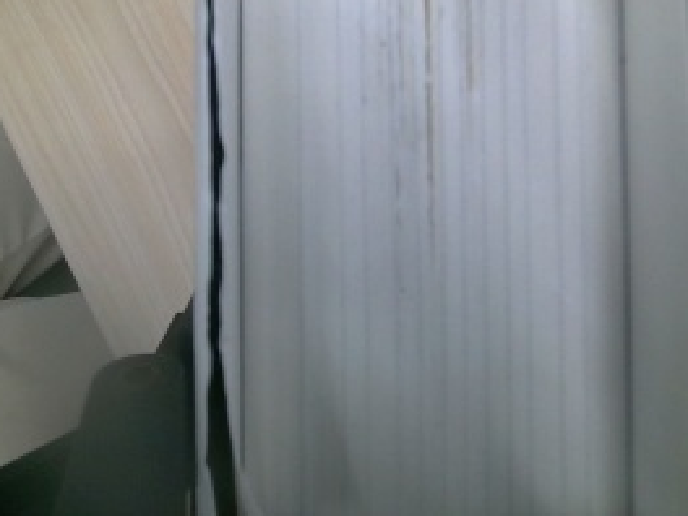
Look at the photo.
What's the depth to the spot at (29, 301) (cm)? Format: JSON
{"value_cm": 41.5}
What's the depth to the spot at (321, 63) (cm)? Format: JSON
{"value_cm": 6.4}
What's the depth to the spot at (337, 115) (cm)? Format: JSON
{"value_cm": 6.4}
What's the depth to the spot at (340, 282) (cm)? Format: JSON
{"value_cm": 6.4}
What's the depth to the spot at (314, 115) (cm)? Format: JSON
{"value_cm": 6.4}
